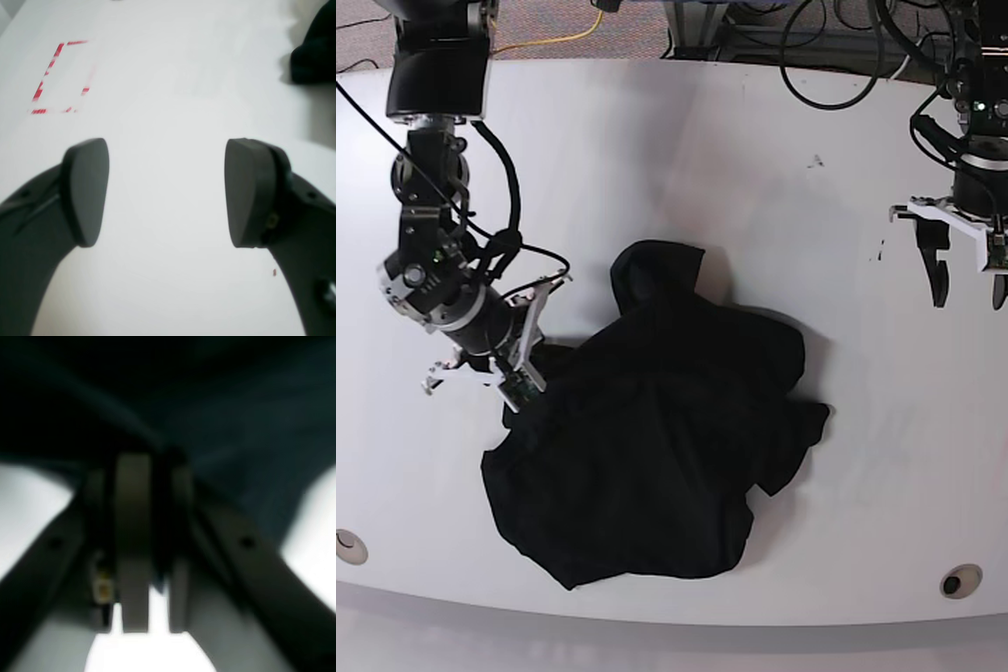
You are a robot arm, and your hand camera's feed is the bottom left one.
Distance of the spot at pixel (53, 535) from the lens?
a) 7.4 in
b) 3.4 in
b
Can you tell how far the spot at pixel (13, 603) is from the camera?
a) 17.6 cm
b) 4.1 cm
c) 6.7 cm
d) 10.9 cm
c
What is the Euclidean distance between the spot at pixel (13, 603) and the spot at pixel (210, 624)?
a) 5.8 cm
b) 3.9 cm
b
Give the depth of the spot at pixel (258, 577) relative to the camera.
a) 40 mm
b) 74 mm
b
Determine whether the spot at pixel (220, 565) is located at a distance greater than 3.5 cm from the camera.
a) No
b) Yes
b
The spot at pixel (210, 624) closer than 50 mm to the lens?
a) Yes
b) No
b
